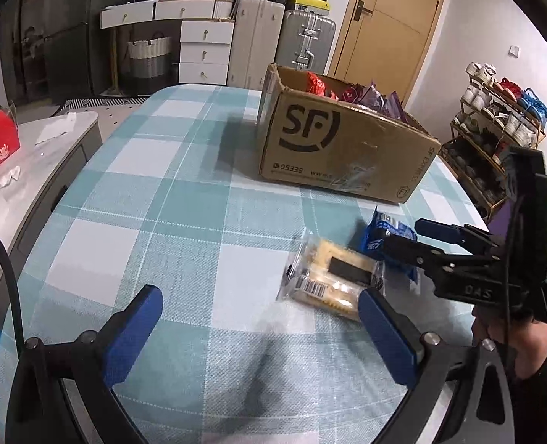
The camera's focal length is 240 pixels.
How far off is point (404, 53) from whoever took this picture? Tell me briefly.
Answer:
From the lens, point (404, 53) is about 164.2 cm away.
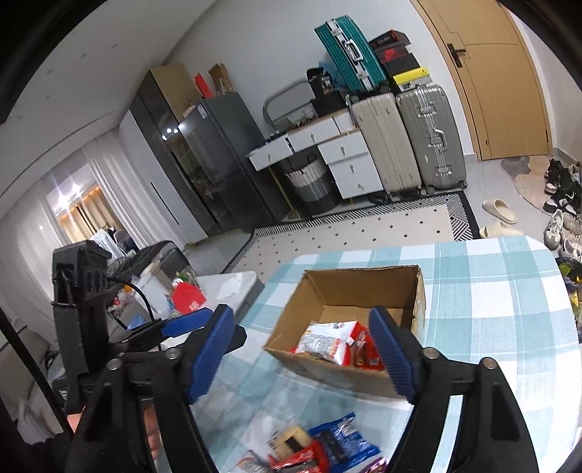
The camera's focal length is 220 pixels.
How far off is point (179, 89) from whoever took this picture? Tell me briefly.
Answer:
From the lens, point (179, 89) is about 181.4 cm away.
